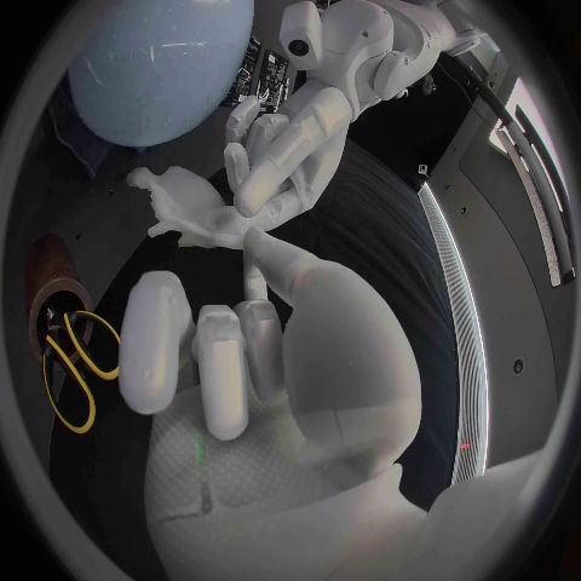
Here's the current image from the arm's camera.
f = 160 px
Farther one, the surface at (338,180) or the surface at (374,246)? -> I'd go with the surface at (338,180).
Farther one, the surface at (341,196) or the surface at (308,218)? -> I'd go with the surface at (341,196).
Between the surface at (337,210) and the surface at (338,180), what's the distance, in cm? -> I'd say 32.8 cm.
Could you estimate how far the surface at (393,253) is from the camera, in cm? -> Maybe 93.5 cm.
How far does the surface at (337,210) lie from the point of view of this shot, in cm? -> About 93.0 cm from the camera.
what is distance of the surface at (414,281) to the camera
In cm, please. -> The camera is 89.3 cm from the surface at (414,281).
